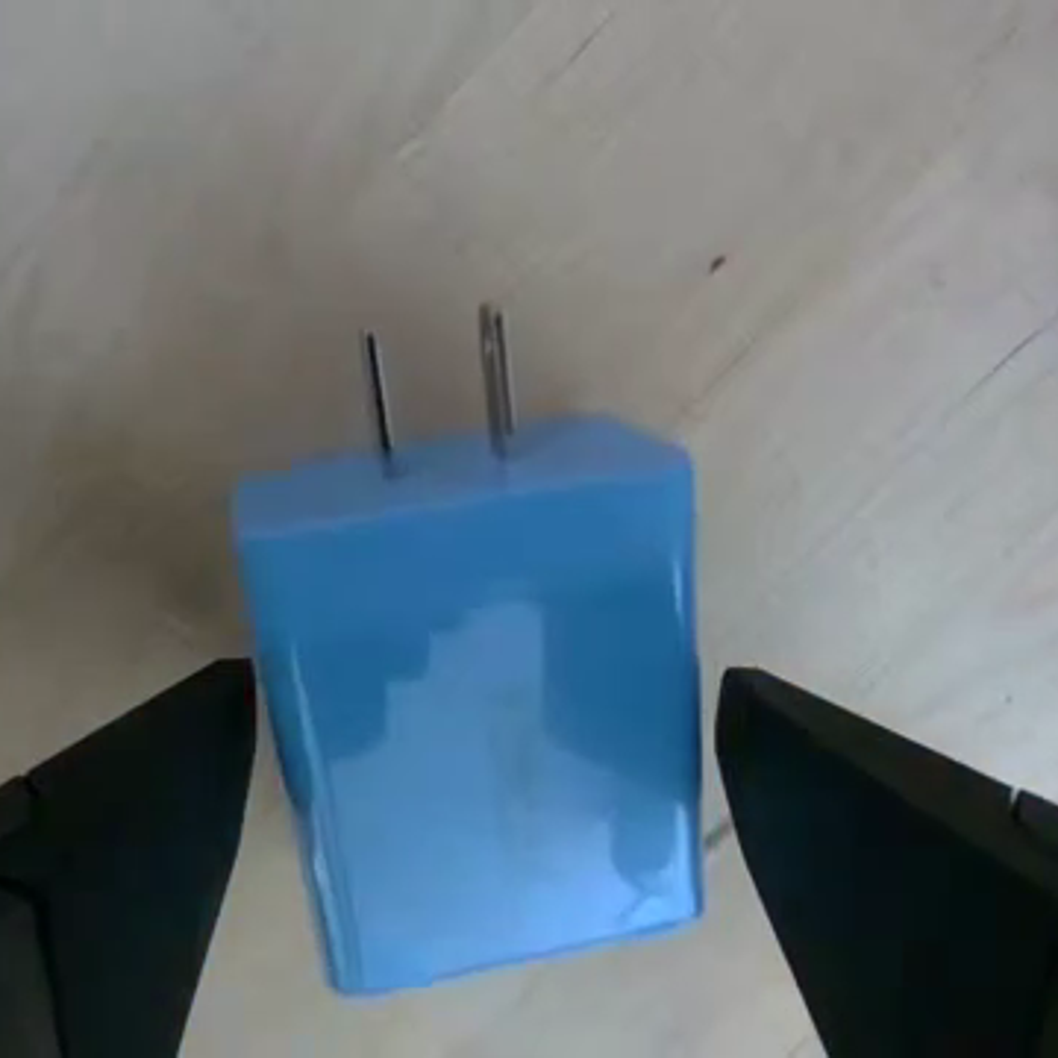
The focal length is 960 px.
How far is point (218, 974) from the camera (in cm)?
13.0
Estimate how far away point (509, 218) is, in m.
0.106
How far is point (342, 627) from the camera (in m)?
0.090
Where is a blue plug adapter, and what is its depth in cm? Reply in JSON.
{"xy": [471, 692], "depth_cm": 9.4}
